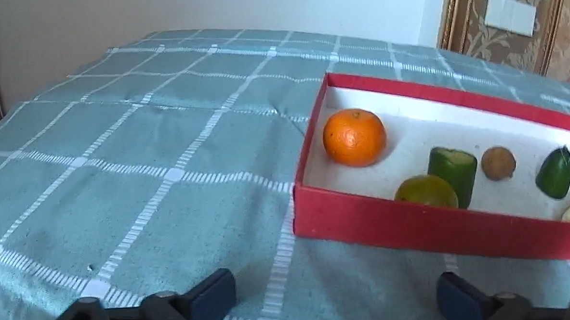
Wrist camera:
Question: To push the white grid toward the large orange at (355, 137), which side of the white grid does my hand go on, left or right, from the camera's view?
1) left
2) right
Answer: 1) left

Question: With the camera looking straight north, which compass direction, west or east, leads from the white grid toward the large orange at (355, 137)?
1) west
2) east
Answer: 2) east

